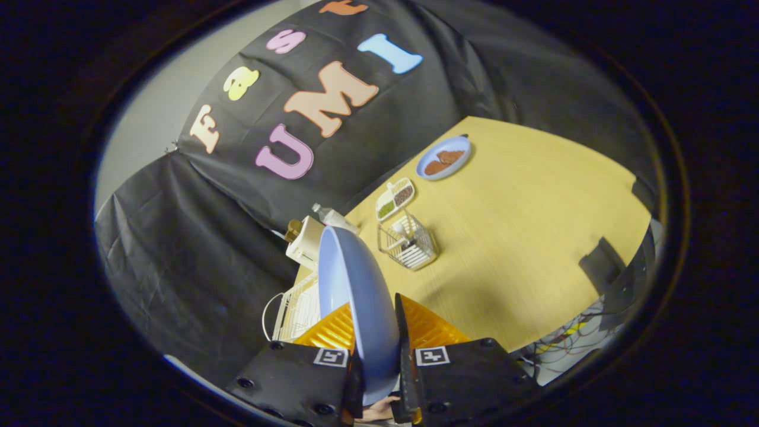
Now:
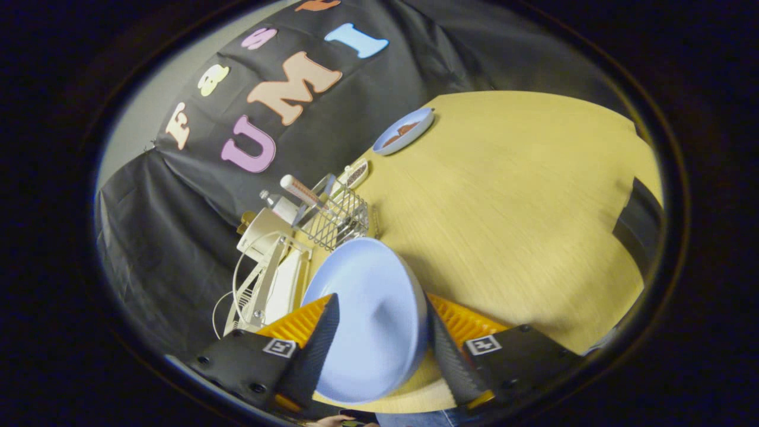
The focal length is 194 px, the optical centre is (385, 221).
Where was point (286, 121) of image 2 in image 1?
[325, 133]
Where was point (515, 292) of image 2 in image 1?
[528, 292]
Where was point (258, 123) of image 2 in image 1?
[296, 133]
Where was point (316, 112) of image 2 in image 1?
[354, 125]
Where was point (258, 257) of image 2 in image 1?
[309, 263]
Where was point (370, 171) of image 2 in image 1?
[416, 193]
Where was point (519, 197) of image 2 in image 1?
[535, 236]
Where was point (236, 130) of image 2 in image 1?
[272, 138]
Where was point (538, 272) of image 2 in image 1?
[540, 282]
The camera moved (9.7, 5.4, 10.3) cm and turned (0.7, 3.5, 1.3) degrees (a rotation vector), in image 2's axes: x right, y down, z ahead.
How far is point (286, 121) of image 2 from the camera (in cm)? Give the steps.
In image 1: (325, 133)
Lens distortion: too large to triangulate
Depth by eye ≈ 66.4 cm
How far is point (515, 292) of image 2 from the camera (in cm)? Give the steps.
In image 1: (528, 292)
Lens distortion: too large to triangulate
Depth by eye ≈ 10.8 cm
